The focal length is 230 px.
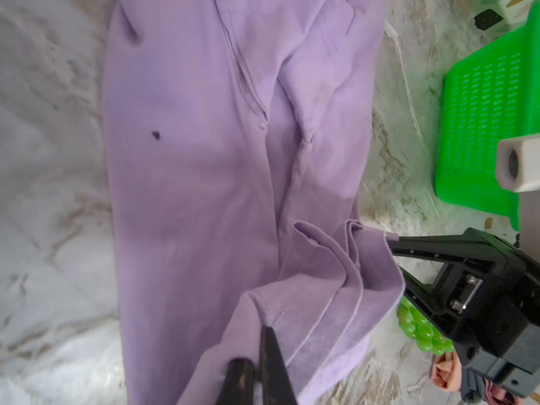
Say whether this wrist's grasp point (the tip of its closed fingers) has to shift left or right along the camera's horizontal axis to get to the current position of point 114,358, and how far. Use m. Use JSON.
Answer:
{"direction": "left", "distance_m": 0.090}

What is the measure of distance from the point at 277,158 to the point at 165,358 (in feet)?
0.516

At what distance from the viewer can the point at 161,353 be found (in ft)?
0.475

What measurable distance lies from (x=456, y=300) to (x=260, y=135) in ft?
0.586

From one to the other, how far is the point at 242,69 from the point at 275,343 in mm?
162

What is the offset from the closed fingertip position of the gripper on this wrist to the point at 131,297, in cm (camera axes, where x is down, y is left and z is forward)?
(0.0, 8.1, 4.3)

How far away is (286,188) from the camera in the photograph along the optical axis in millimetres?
194

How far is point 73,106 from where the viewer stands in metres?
0.118

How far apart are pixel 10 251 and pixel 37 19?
0.352 ft

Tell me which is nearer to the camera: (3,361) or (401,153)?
(3,361)

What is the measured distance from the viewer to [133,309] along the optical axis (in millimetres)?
136

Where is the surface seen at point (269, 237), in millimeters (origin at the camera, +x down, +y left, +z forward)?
(27, 1, 182)

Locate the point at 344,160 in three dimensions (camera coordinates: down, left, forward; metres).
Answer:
(-0.036, -0.069, 0.218)

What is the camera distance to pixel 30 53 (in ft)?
0.356

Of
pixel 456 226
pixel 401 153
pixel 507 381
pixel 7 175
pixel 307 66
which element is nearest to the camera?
pixel 7 175

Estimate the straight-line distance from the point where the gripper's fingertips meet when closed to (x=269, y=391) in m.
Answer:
0.033

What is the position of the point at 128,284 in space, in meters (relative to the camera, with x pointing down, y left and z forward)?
(0.047, 0.087, 0.134)

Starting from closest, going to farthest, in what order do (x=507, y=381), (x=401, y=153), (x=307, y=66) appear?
(x=507, y=381) → (x=307, y=66) → (x=401, y=153)

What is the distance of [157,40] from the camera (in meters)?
0.139

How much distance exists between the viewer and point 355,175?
0.228 metres

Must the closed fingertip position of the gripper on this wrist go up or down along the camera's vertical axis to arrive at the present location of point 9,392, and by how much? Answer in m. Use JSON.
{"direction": "down", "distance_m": 0.036}

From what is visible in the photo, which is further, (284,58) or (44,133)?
(284,58)

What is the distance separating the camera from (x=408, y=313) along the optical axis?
12.35 inches

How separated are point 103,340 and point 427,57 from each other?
0.462 meters

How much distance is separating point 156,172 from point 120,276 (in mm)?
63

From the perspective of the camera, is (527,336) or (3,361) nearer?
(3,361)

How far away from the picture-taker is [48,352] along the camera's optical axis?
114 mm
